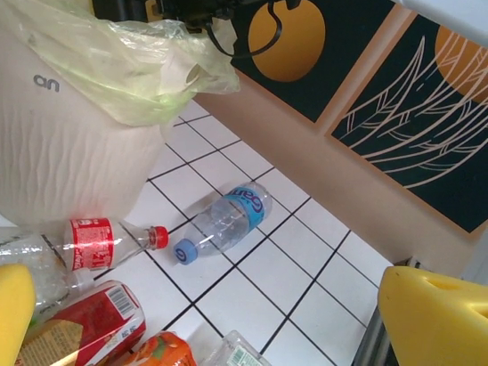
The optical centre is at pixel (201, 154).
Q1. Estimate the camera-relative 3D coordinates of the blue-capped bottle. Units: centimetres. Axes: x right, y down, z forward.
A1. (3.2, 9.9, 49.9)

